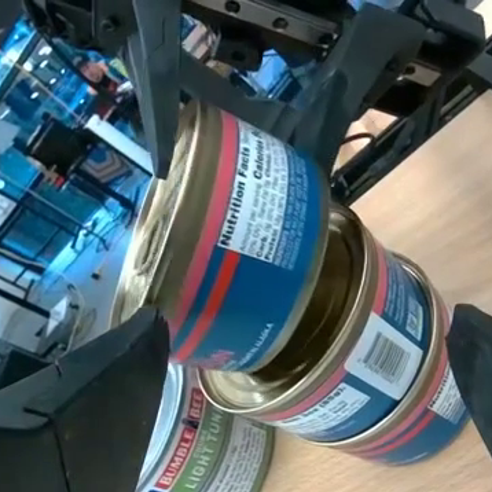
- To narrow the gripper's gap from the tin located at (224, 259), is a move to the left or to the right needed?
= left
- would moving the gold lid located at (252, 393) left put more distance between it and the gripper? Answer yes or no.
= Yes.
